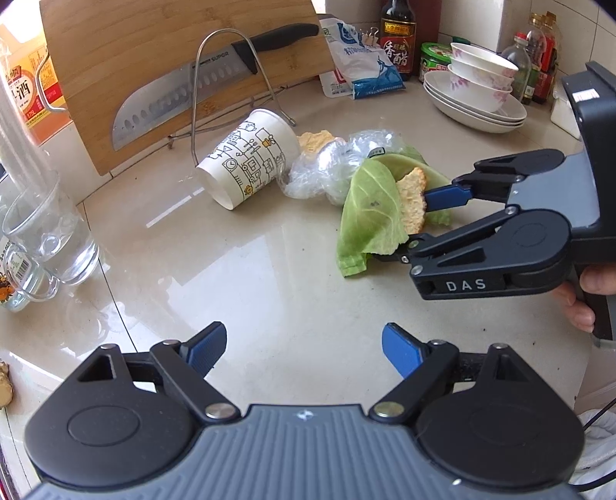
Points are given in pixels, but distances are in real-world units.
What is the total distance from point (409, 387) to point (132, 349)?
0.670 ft

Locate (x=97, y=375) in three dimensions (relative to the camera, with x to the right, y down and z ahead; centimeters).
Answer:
(-6.9, 3.8, 7.2)

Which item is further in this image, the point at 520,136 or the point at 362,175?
the point at 520,136

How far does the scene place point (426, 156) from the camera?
30.4 cm

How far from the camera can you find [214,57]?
251 mm

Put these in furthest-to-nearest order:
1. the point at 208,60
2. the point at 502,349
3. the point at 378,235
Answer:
the point at 208,60, the point at 378,235, the point at 502,349

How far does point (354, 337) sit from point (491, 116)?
35.3 cm

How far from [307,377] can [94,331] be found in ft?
0.61

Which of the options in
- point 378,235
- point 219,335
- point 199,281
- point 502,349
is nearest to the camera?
point 502,349

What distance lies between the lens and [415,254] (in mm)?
155

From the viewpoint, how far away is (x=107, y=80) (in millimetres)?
197

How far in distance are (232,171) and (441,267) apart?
0.17 metres

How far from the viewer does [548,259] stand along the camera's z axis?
0.282 feet

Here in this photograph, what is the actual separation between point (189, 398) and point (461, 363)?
85mm

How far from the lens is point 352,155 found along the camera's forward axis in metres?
0.22

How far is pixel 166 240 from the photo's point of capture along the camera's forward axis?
9.80 inches

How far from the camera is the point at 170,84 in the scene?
0.779 feet

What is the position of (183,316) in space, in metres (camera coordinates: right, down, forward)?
(-0.092, 0.043, 0.203)

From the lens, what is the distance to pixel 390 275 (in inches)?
8.44

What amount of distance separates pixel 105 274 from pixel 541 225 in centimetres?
33.4

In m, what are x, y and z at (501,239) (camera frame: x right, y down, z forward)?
(0.093, -0.010, 0.113)

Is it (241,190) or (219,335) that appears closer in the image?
(219,335)

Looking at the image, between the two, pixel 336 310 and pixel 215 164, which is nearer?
pixel 336 310
